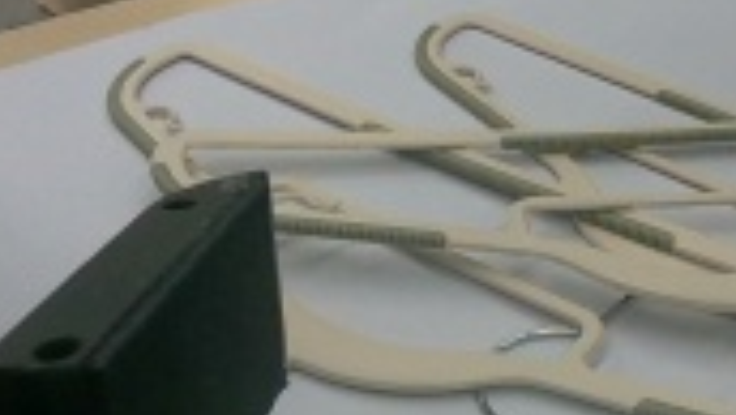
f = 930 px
Q1. I need the depth offset of point (109, 130) relative to point (186, 301), please. Use metres. Answer in JSON.
A1. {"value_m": 0.349}

Q2. I need the depth offset of point (288, 130) relative to point (588, 198), please. Use metres. Answer in JSON.
A2. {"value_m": 0.062}

Q3. I need the depth offset of point (447, 280) relative to point (130, 318), please. Use metres. Answer in JSON.
A3. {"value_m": 0.251}

